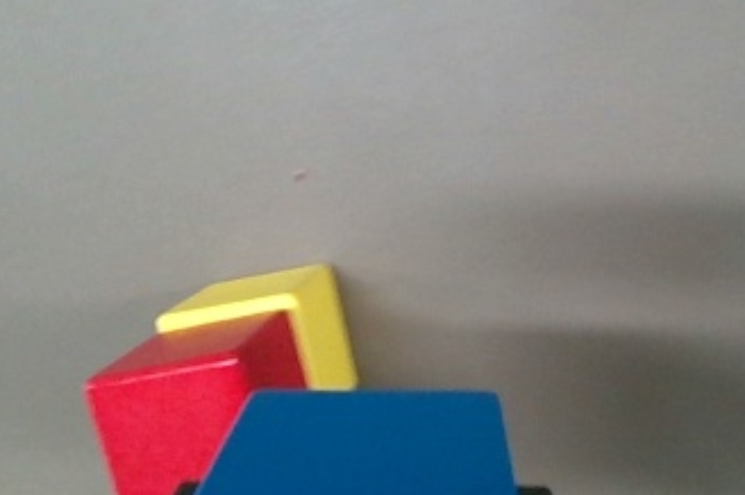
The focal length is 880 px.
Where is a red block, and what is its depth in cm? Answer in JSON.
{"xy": [166, 403], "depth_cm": 24.2}
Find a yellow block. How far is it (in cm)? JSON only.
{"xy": [303, 291], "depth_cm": 30.2}
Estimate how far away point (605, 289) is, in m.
0.321
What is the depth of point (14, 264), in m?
0.357
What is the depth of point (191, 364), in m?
0.240
